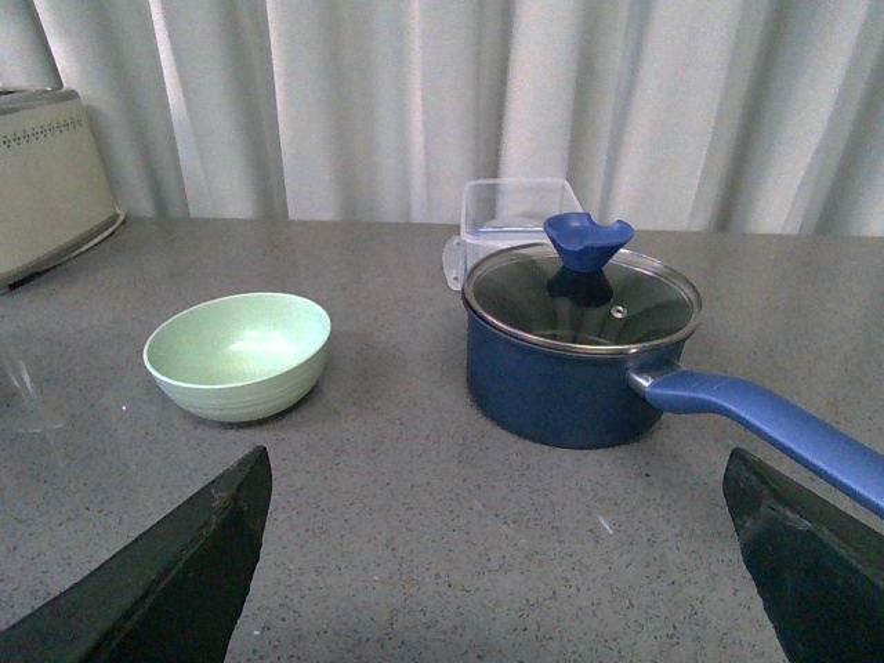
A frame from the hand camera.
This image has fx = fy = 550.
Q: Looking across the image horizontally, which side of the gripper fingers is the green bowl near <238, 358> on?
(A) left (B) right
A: A
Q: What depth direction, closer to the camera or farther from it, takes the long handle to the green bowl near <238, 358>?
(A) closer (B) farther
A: B
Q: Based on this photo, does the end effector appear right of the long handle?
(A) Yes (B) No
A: B
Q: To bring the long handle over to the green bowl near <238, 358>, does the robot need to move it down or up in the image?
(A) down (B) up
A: B
